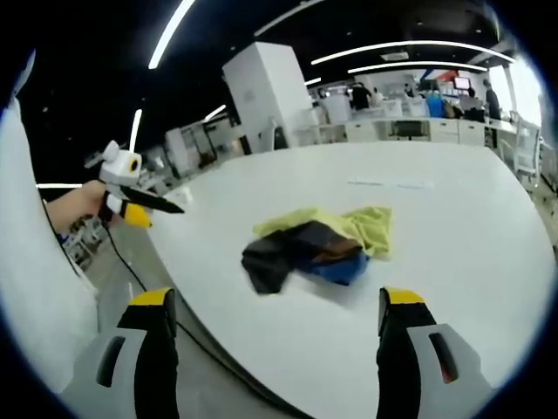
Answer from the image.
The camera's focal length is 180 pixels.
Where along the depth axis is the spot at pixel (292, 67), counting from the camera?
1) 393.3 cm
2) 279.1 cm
2
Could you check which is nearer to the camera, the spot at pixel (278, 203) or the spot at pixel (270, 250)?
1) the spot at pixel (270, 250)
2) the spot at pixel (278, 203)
1
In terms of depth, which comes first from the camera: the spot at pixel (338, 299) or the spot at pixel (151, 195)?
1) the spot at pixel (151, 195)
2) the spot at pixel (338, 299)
2
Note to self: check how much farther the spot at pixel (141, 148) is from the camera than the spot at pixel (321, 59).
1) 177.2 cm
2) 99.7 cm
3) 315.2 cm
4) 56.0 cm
1
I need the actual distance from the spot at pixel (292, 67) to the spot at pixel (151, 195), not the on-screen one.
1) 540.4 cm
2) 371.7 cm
2
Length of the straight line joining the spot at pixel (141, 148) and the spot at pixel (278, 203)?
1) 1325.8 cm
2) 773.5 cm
2
